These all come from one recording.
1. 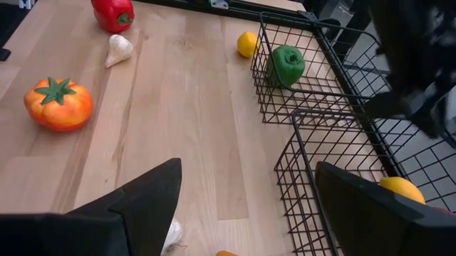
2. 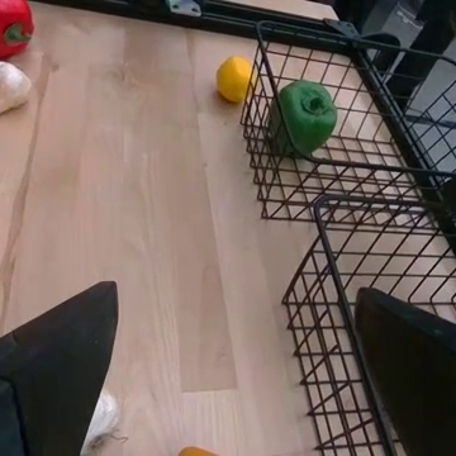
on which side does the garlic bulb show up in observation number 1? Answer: left
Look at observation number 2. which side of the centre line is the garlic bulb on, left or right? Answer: left
